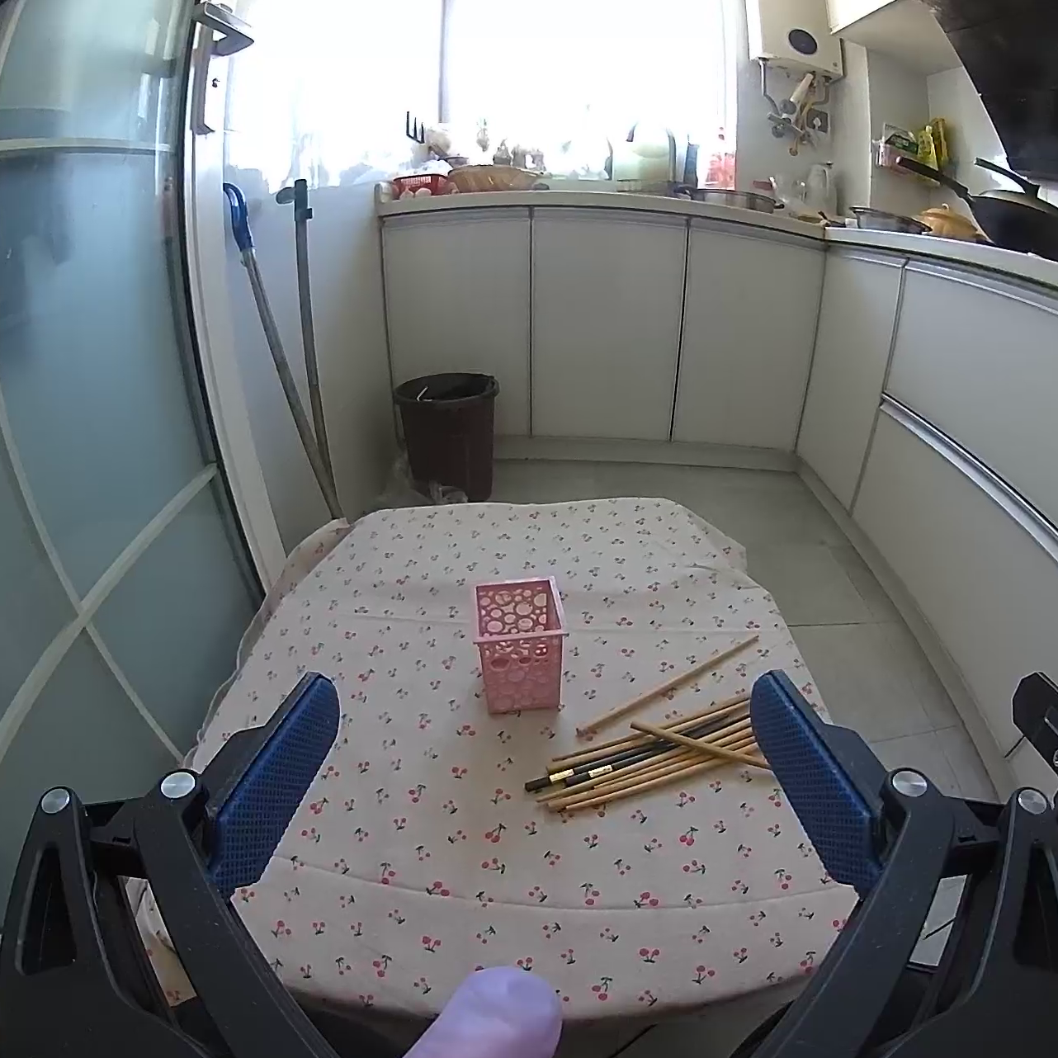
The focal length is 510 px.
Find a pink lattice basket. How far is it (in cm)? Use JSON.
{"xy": [521, 618], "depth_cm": 47.3}
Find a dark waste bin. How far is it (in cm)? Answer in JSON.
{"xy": [444, 409], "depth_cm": 111.4}
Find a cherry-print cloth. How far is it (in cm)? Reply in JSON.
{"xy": [416, 867], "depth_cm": 31.7}
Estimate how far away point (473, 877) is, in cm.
31.3
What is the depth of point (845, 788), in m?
0.069
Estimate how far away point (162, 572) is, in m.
0.391
